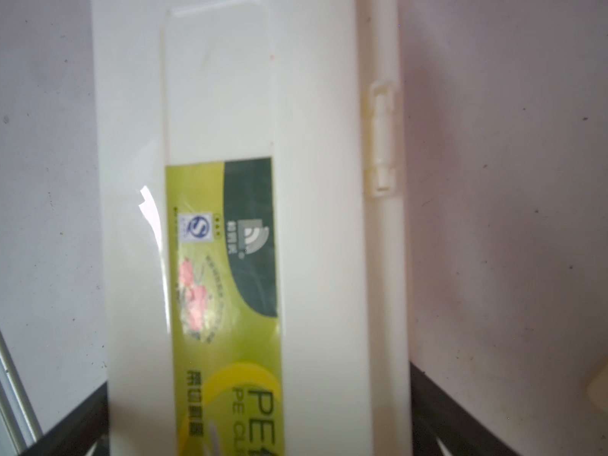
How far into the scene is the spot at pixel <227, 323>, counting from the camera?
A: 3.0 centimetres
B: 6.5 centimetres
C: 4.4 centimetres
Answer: B: 6.5 centimetres
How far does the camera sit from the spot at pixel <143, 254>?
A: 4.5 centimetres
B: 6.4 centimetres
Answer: B: 6.4 centimetres
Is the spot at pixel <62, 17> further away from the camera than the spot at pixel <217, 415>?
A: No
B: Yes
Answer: B: Yes
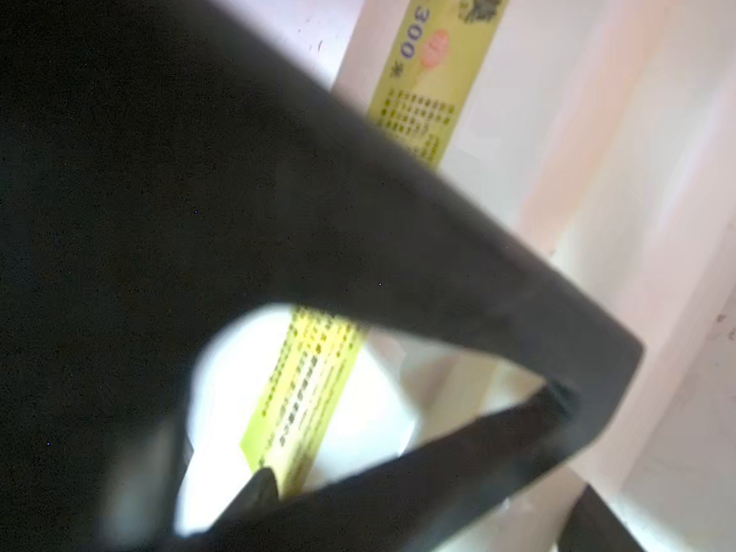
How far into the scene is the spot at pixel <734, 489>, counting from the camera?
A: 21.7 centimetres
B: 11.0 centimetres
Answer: B: 11.0 centimetres
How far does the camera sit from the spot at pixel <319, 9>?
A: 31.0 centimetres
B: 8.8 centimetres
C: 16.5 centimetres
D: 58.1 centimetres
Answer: A: 31.0 centimetres
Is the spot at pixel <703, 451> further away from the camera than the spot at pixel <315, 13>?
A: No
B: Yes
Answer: A: No
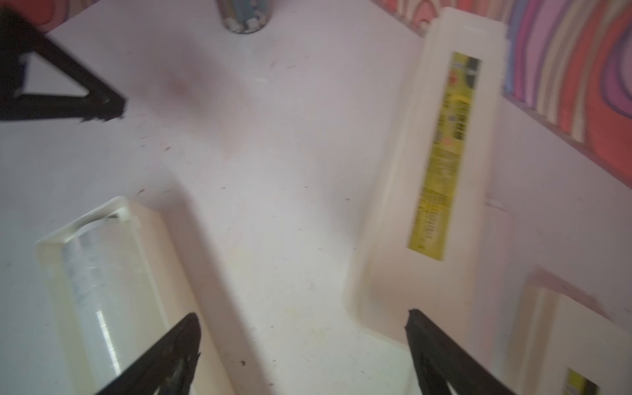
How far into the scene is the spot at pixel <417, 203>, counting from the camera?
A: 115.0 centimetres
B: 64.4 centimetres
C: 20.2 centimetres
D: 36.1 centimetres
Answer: C: 20.2 centimetres
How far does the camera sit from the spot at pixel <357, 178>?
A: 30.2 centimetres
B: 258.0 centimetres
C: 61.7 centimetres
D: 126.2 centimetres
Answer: A: 30.2 centimetres
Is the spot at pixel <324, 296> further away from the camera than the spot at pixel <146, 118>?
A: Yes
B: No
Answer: B: No
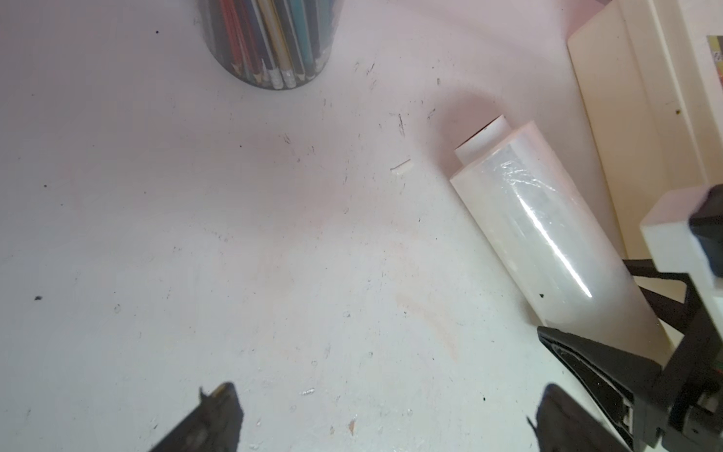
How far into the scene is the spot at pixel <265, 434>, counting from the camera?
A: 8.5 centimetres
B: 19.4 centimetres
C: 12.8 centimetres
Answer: B: 19.4 centimetres
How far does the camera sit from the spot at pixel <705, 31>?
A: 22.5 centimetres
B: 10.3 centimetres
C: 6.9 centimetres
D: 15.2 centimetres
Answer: A: 22.5 centimetres
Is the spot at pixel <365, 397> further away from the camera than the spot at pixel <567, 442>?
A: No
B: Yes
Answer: B: Yes
